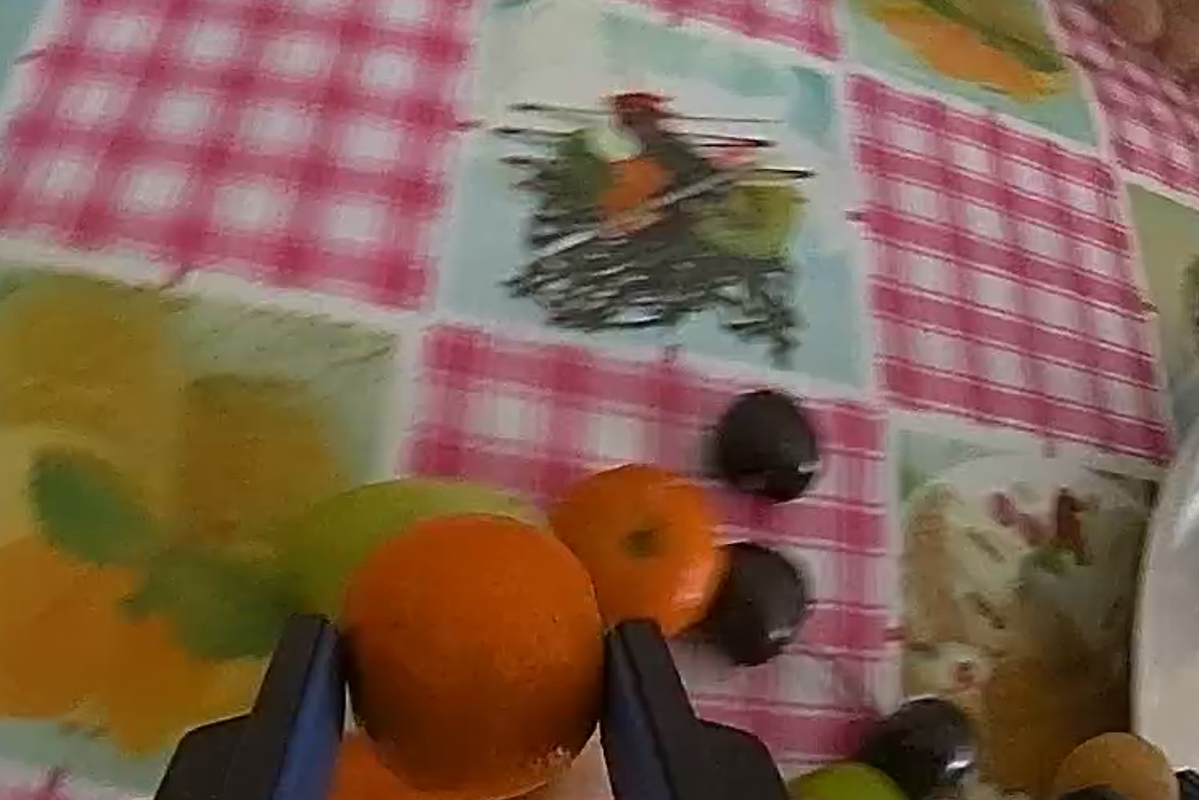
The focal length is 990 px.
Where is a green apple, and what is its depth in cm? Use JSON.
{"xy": [340, 530], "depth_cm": 18.0}
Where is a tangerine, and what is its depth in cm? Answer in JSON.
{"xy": [473, 631], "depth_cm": 11.7}
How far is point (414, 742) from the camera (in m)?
0.12
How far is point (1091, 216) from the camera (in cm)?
29.3
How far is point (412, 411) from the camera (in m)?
0.22
